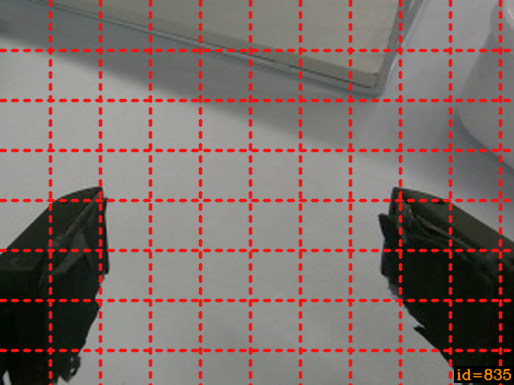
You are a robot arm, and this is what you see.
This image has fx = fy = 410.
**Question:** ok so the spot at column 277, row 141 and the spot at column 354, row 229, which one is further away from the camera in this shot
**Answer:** The spot at column 277, row 141

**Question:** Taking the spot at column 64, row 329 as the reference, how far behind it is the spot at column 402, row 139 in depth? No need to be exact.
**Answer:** 15 cm

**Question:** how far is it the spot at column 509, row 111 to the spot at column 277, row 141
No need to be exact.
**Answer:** 10 cm

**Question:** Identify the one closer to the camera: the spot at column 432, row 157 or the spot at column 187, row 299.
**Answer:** The spot at column 187, row 299

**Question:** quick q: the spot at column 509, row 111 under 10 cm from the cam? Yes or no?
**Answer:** No

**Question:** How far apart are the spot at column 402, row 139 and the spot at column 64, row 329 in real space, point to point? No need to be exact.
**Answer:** 19 cm

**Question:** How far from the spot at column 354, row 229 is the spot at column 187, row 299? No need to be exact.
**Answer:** 8 cm

